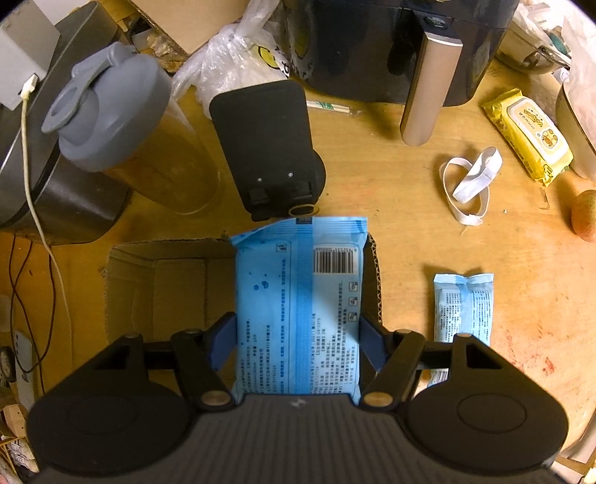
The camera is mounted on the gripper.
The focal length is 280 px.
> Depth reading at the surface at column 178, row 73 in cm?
20.8cm
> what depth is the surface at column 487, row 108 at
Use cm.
25.3cm
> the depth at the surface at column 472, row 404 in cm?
4.9cm
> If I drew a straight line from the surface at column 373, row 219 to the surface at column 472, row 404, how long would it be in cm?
22.6cm
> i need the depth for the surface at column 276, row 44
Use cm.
22.5cm
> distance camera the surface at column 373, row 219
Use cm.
26.1cm
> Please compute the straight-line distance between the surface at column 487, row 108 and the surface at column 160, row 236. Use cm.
41.9cm
